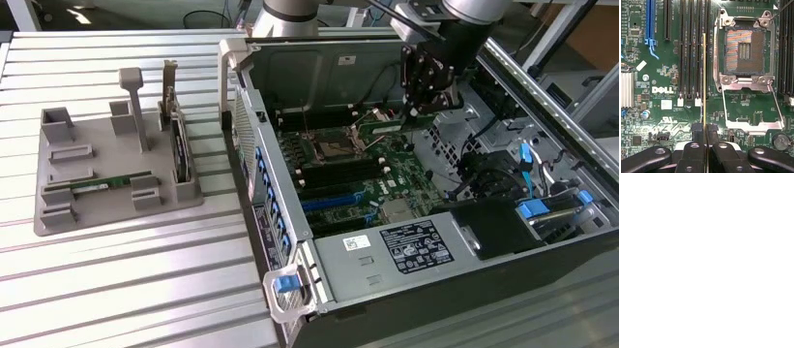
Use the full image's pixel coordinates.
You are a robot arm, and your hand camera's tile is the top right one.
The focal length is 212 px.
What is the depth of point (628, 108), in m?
0.263
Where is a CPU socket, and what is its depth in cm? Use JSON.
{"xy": [744, 51], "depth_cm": 26.4}
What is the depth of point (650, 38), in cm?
25.0
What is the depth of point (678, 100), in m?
0.255
